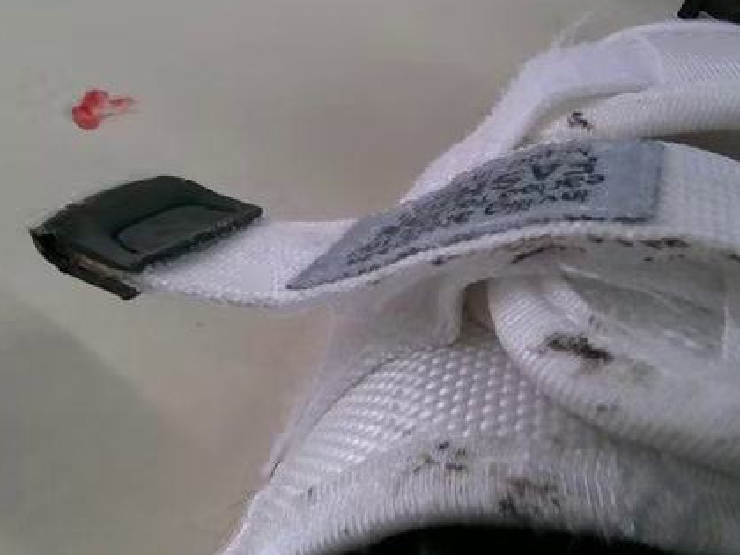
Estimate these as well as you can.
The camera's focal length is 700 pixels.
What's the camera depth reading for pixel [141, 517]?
4.4 in

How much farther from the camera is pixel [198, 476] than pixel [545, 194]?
2.2 in

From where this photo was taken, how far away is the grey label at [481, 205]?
2.5 in

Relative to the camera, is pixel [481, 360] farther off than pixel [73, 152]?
no

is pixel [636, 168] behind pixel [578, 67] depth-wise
no

